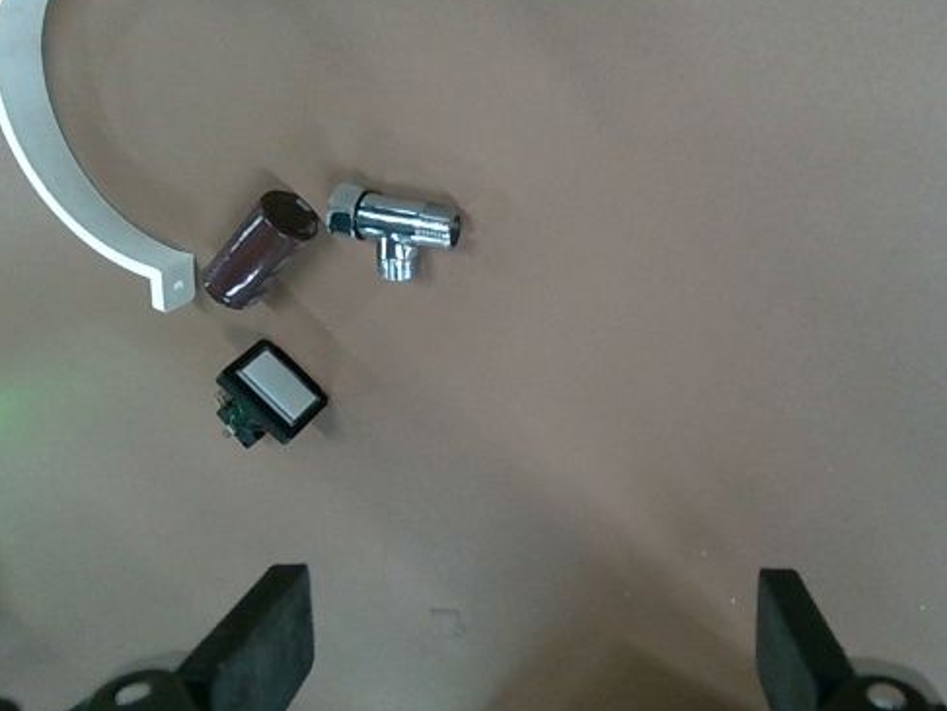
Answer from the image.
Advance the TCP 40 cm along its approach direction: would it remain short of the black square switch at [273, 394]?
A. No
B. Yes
A
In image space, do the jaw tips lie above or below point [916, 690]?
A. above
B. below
A
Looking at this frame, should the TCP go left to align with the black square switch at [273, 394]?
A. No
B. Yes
B
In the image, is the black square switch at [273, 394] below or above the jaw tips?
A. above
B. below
A
